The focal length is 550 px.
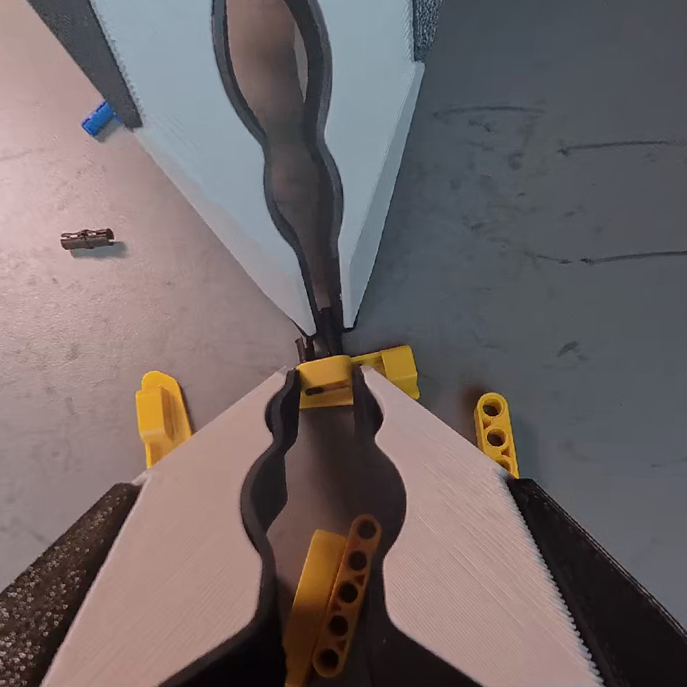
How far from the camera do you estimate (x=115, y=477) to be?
15.1 centimetres

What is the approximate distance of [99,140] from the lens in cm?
19.9

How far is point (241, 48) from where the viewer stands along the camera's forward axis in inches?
8.20

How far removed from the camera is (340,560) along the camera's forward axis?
0.131 meters

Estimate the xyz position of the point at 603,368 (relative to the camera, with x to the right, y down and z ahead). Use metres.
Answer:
(0.070, 0.009, 0.151)

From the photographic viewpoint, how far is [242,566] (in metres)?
0.075

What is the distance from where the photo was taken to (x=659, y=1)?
0.649 feet

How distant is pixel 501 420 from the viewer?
5.53 inches

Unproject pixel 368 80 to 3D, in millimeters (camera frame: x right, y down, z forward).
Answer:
(5, -53, 128)

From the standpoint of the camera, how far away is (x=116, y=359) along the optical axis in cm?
16.6

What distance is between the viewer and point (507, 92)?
190 mm
